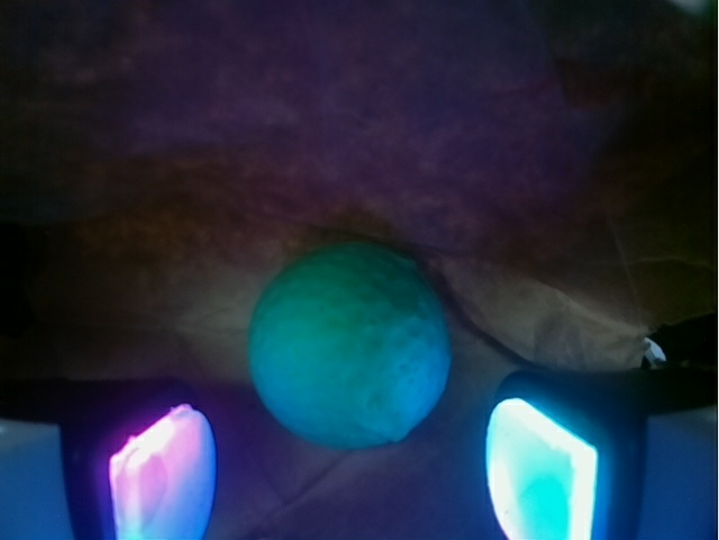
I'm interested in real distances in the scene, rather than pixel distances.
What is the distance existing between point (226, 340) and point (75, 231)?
0.046 metres

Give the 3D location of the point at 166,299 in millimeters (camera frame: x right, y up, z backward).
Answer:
(-45, -6, -95)

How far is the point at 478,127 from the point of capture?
77 mm

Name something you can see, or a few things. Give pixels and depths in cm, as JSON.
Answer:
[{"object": "green ball", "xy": [351, 344], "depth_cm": 6.5}]

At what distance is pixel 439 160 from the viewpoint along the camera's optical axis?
0.263 ft

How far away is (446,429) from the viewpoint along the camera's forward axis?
8.3cm

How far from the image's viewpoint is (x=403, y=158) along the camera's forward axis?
0.081 metres

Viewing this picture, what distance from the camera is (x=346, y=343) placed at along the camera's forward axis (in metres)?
0.065

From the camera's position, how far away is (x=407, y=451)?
8.1 centimetres

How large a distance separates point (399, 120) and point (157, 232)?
6.3 cm

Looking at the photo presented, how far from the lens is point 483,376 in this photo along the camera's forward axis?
8.8cm

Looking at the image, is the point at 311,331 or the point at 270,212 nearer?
the point at 311,331

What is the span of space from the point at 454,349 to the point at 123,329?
8.6cm

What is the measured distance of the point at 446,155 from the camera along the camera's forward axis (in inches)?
3.14

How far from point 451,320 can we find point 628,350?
3.8 centimetres

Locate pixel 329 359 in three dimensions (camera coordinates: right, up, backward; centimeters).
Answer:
(-0.2, -1.5, -6.5)

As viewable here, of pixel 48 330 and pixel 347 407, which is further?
pixel 48 330

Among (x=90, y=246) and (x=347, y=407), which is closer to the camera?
(x=347, y=407)
